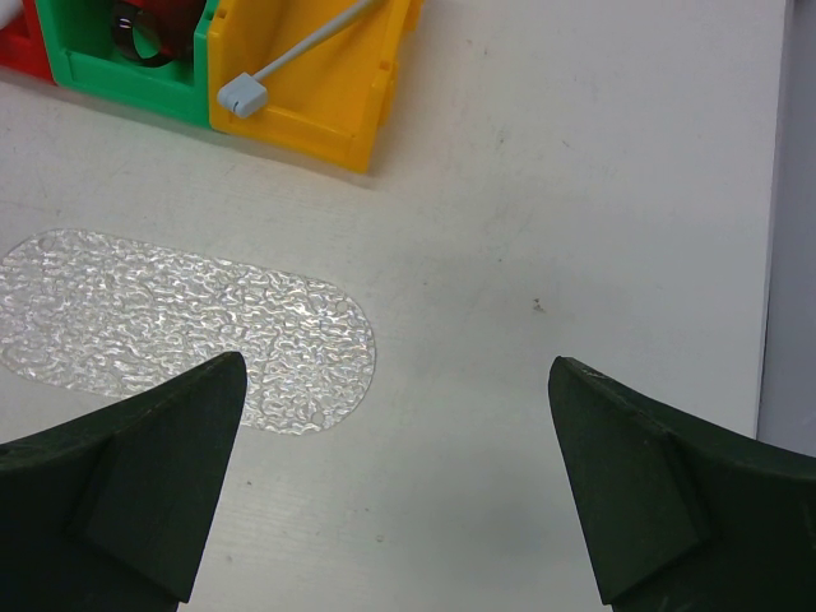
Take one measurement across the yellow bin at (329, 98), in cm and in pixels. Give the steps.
Real size ≈ 12.8 cm
Opposite edges: (210, 32), (394, 87)
Size in pixels = sqrt((394 - 210)^2 + (87 - 32)^2) = 192 px
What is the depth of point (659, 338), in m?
0.39
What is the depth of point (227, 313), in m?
0.38
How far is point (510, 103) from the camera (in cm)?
41.7
